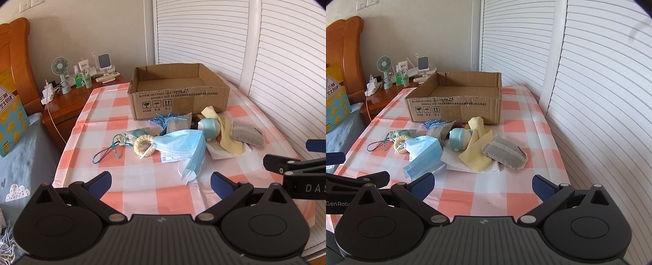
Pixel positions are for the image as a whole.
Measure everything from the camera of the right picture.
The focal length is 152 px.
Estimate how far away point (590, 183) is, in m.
0.352
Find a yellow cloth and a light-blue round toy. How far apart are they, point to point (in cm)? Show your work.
Yellow cloth: at (477, 155), depth ≈ 29.4 cm
Light-blue round toy: at (459, 139), depth ≈ 29.2 cm
Gap in the image plane ≈ 4.5 cm
Depth gap = 29.4 − 29.2 = 0.2 cm
Total distance = √(gap in the image plane² + depth gap²) = √(4.5² + 0.2²) = 4.5 cm
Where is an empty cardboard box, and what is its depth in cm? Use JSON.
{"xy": [456, 106], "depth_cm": 35.4}
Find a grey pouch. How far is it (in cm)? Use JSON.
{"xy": [505, 152], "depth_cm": 29.2}
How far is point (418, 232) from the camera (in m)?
0.048
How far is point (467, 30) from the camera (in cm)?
88.1
